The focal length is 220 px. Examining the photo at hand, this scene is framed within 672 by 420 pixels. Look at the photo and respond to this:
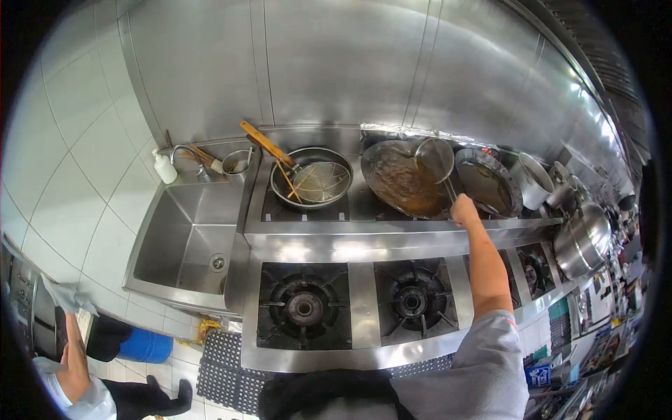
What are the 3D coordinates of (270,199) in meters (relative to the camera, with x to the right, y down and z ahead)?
(-0.219, -0.059, 0.771)

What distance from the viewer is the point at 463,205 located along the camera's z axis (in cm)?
49.4

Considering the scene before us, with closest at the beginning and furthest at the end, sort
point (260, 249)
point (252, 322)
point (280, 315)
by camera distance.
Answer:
point (252, 322)
point (280, 315)
point (260, 249)

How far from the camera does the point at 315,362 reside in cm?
53.4

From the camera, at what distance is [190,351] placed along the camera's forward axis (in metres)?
1.000

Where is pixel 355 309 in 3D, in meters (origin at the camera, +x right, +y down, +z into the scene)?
(0.082, 0.303, 0.637)

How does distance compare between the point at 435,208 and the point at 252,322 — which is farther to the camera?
the point at 435,208

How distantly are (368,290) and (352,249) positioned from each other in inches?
6.82

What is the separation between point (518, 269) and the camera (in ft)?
2.260

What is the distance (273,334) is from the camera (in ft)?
1.908

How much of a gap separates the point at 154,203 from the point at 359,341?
1066mm

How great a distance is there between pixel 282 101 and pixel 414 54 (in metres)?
0.566

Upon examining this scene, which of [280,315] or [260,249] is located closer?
[280,315]

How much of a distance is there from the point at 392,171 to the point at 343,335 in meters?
0.592

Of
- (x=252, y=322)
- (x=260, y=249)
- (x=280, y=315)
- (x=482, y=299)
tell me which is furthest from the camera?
(x=260, y=249)

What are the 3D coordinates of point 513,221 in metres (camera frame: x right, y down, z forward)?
(0.915, 0.032, 0.775)

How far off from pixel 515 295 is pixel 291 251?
0.981 m

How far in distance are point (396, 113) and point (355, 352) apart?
883 mm

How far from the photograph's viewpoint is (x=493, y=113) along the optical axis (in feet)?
2.354

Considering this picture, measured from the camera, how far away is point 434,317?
61.1 cm

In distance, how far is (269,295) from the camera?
2.170 feet

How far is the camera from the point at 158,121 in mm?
704
